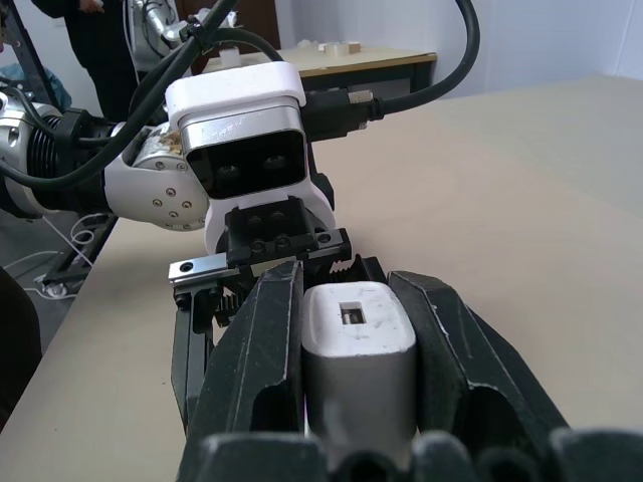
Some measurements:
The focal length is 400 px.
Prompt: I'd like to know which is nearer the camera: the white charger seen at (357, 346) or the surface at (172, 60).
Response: the white charger seen at (357, 346)

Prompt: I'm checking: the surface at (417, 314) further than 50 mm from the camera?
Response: yep

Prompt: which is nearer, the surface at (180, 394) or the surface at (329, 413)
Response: the surface at (329, 413)

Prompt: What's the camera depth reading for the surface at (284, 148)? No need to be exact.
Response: 144 mm

